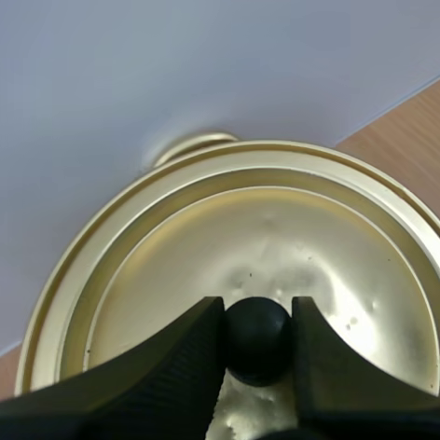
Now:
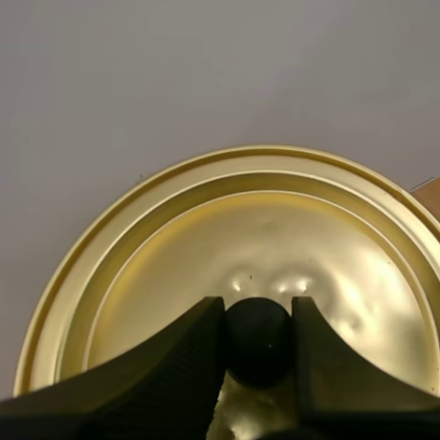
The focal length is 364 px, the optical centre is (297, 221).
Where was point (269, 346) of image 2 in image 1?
moved
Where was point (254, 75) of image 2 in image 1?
out of view
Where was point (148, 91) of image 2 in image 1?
out of view
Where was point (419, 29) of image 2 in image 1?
out of view
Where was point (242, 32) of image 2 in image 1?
out of view
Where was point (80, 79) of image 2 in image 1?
out of view
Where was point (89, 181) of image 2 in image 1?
out of view
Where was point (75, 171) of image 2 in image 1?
out of view
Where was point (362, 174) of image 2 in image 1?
moved
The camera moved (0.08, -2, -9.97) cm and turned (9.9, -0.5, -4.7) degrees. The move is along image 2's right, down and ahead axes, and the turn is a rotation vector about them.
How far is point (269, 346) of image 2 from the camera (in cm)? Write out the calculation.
In image 1: it moved, so can't triangulate
Depth by eye: about 11.2 cm
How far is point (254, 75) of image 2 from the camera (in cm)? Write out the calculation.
In image 1: out of view, so can't triangulate
Depth by eye: about 18.6 cm
